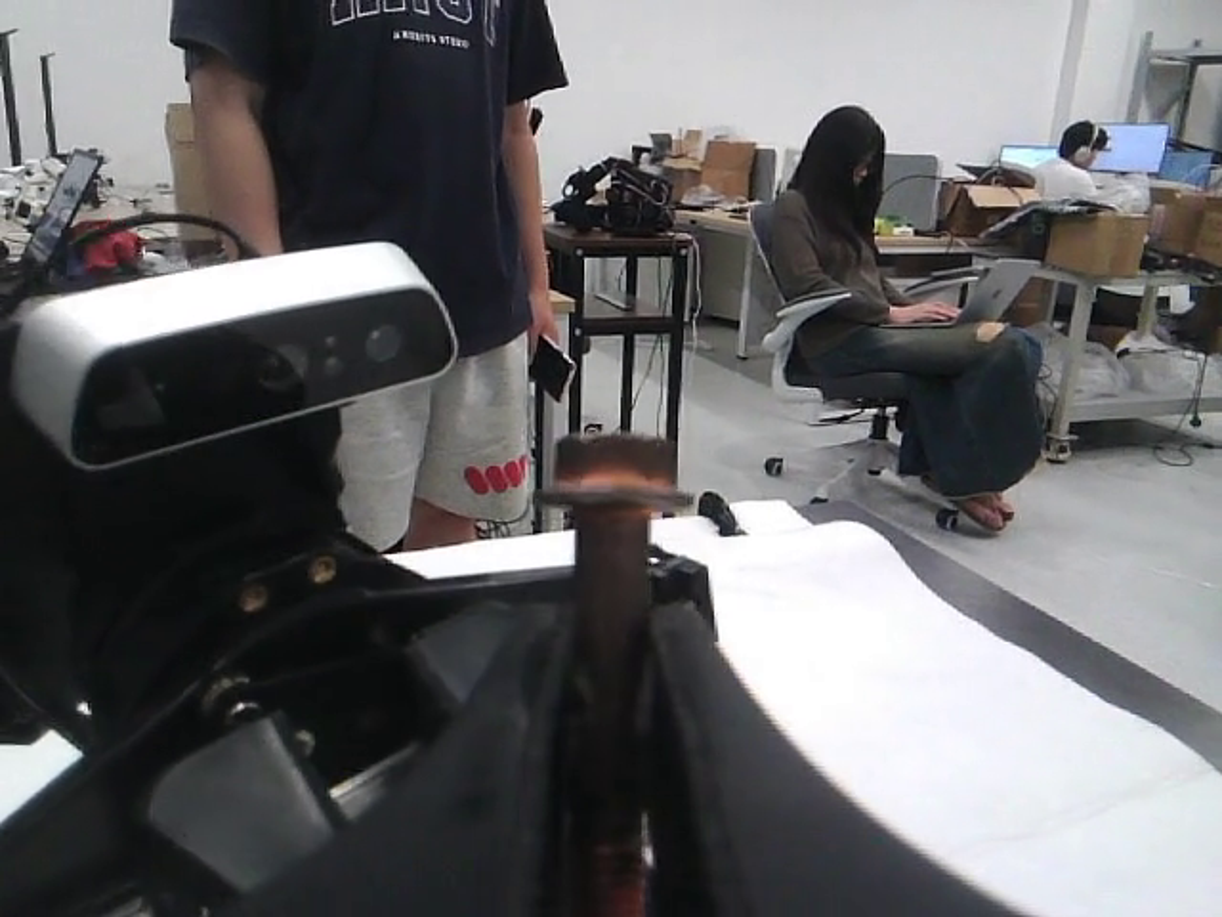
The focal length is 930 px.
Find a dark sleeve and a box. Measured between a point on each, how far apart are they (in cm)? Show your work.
Dark sleeve: pixel (231, 29), depth: about 102.1 cm
Box: pixel (1100, 243), depth: about 326.6 cm
Difference in the image plane: about 211.1 cm
Depth difference = 326.6 - 102.1 = 224.5 cm
Distance = sqrt(difference in the image plane^2 + depth difference^2) = sqrt(211.1^2 + 224.5^2) = 308.2 cm
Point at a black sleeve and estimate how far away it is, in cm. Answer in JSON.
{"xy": [537, 67], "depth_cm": 133.0}
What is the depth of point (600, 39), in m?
4.71
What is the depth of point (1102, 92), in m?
5.72
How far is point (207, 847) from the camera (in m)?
0.13
